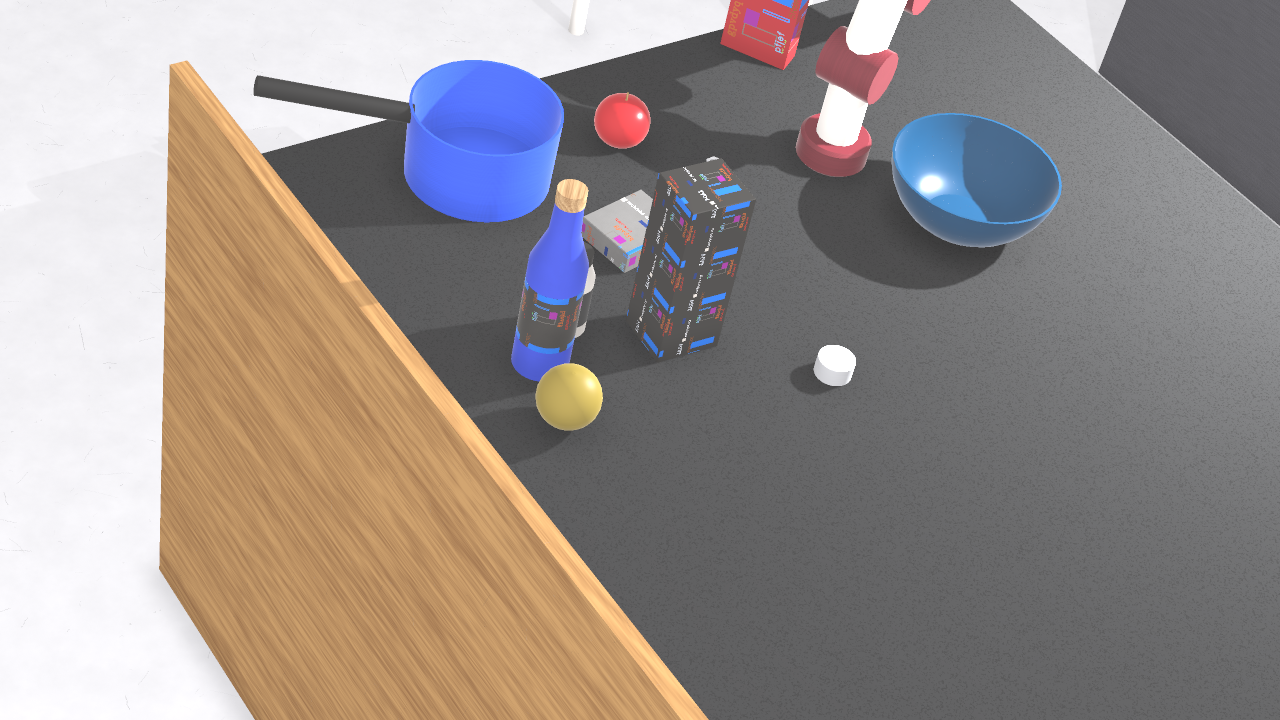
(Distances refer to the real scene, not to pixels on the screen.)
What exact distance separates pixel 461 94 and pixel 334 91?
18.2cm

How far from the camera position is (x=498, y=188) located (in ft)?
7.571

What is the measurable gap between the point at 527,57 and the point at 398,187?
4.557 feet

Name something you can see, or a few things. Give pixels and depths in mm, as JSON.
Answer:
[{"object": "pot", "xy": [466, 121], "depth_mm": 2443}, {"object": "ball", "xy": [569, 396], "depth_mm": 2086}]

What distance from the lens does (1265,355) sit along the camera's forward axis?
240.1 cm

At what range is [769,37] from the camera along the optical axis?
2.621 metres

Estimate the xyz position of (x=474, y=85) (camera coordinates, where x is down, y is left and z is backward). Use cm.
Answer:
(-31.0, 18.7, -241.0)

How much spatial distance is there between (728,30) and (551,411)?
2.427ft

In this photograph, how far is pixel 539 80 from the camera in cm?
238.3

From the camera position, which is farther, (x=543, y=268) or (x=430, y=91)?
(x=430, y=91)

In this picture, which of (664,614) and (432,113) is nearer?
(664,614)

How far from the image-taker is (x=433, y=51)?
3.670m

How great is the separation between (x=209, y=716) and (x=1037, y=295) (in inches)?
44.15

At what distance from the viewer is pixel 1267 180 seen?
370.8 centimetres

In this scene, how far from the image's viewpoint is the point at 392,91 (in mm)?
3571

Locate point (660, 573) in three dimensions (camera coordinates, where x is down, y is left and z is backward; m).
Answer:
(0.202, -0.019, -2.018)

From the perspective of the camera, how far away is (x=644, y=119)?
2.443m
